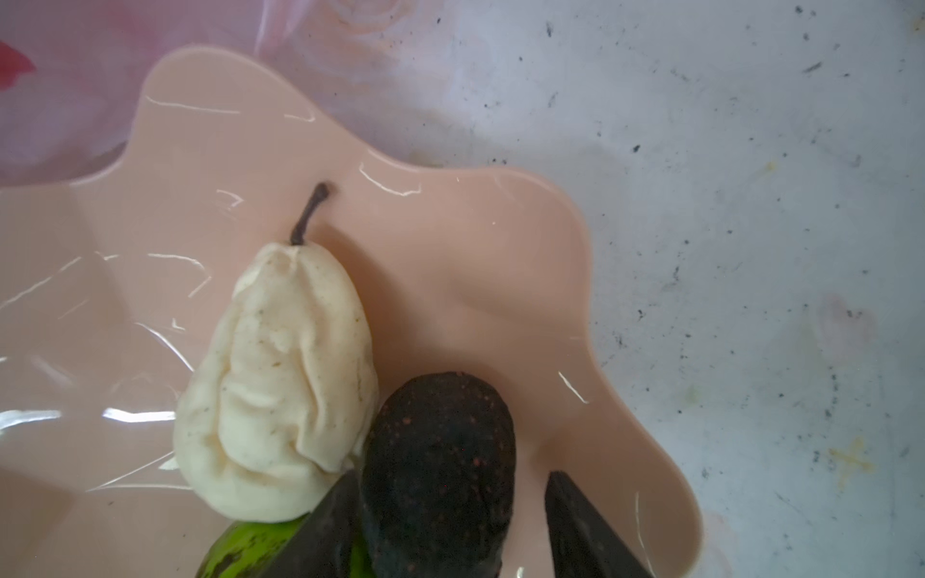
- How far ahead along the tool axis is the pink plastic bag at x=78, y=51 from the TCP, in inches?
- 4.3 in along the approach axis.
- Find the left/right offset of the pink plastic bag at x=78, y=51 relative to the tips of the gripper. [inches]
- Maybe 6.6 in left.
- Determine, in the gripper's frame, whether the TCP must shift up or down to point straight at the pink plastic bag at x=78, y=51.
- Shift up.
